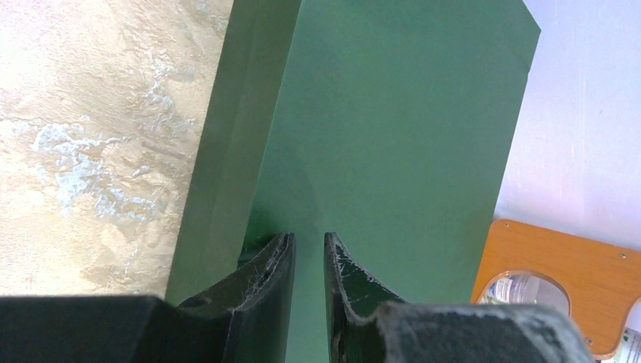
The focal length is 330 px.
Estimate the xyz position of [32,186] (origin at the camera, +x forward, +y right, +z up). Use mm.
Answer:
(154, -135, -3)

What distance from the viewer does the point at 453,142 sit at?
22.4cm

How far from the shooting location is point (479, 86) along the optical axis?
0.766 ft

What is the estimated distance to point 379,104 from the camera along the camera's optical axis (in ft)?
0.578

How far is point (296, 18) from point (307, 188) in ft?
0.246

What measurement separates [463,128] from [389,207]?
0.088 metres

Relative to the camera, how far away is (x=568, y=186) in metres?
0.396

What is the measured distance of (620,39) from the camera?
0.276 metres

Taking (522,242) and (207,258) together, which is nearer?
(207,258)

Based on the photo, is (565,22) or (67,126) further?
(565,22)

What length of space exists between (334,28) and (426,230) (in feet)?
0.464

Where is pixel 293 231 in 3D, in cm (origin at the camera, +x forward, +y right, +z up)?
(15.5, -1.3, -2.4)

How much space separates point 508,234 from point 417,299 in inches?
12.76

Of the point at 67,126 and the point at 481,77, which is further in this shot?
the point at 481,77

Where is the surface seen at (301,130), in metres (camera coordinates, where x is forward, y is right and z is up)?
(0.150, -0.009, 0.023)

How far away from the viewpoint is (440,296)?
24.7cm

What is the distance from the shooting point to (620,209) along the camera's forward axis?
36.9 cm

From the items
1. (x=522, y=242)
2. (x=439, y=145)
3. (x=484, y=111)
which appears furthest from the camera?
(x=522, y=242)

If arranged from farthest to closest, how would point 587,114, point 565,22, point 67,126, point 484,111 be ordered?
1. point 587,114
2. point 565,22
3. point 484,111
4. point 67,126

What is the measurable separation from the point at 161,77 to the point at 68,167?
0.065m

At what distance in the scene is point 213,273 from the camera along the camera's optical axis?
0.156 metres

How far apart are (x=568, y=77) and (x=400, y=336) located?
39.6cm

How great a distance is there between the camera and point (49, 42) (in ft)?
0.488
